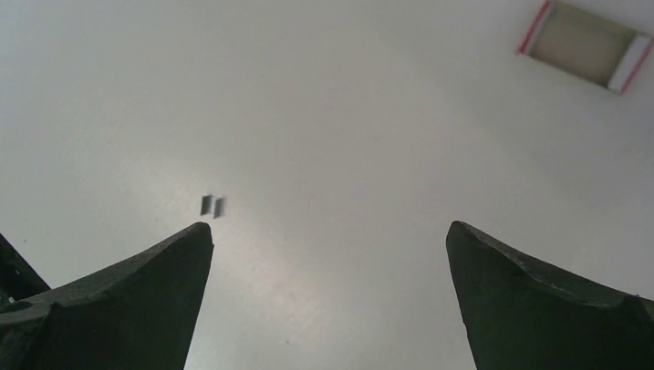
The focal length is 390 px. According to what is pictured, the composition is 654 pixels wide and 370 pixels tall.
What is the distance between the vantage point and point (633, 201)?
25.0 centimetres

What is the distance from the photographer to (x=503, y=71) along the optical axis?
0.863ft

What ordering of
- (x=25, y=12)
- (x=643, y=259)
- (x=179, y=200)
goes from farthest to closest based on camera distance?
1. (x=25, y=12)
2. (x=179, y=200)
3. (x=643, y=259)

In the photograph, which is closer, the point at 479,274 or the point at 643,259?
the point at 479,274

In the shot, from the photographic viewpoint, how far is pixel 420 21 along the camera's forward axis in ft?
0.898

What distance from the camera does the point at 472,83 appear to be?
268 mm

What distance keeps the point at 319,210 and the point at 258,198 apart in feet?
0.167

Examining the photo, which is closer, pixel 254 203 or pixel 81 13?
pixel 254 203

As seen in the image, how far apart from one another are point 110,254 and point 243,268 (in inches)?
5.09

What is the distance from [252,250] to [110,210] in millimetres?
138

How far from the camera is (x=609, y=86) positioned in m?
0.242

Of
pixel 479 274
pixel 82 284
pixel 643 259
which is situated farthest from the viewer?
pixel 643 259

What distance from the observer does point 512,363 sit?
96mm

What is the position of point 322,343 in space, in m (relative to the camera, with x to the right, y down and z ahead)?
(-0.004, 0.126, 0.310)

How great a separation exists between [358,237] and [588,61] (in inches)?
7.65

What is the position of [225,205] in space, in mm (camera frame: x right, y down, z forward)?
(-82, 17, 321)

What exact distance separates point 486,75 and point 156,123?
26.2 cm

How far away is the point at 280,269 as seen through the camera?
314 mm

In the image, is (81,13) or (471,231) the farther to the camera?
(81,13)

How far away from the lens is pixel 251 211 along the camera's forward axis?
0.316 meters

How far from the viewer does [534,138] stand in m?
0.262

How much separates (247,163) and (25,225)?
238 mm

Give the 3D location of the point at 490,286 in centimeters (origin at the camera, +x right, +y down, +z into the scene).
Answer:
(4.6, 2.9, 10.9)
